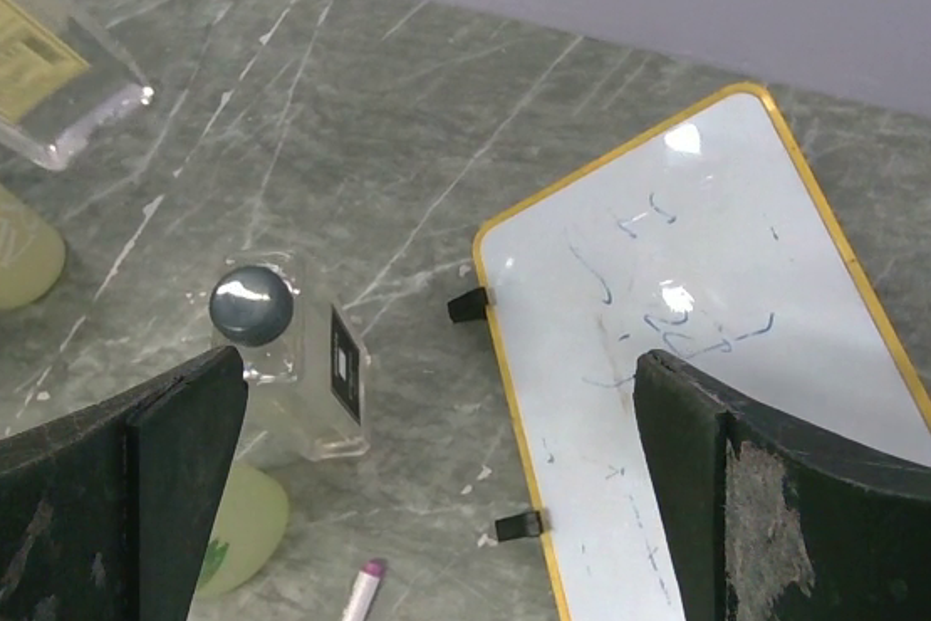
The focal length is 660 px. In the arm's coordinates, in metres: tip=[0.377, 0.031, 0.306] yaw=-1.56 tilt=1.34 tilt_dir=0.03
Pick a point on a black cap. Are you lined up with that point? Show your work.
Black cap: at (252, 301)
Where the gripper would land if lowered vertically: (491, 516)
Gap right in the image ≈ -0.098 m
Gap up in the image ≈ 0.069 m
Image right, in the arm's axes = (cos(yaw), sin(yaw)) = (cos(-1.56), sin(-1.56)) = (0.011, -1.000)
Image up, in the arm's axes = (-sin(yaw), cos(yaw)) = (1.000, 0.011)
Move = gap right * image right + gap up * image up = -0.098 * (0.011, -1.000) + 0.069 * (1.000, 0.011) = (0.068, 0.099) m
New position = tip + move = (0.377, 0.031) + (0.068, 0.099) = (0.445, 0.130) m
Length of the move = sqrt(0.068^2 + 0.099^2) = 0.120 m
Lined up (within 0.02 m)? 0.120 >= 0.02, so no
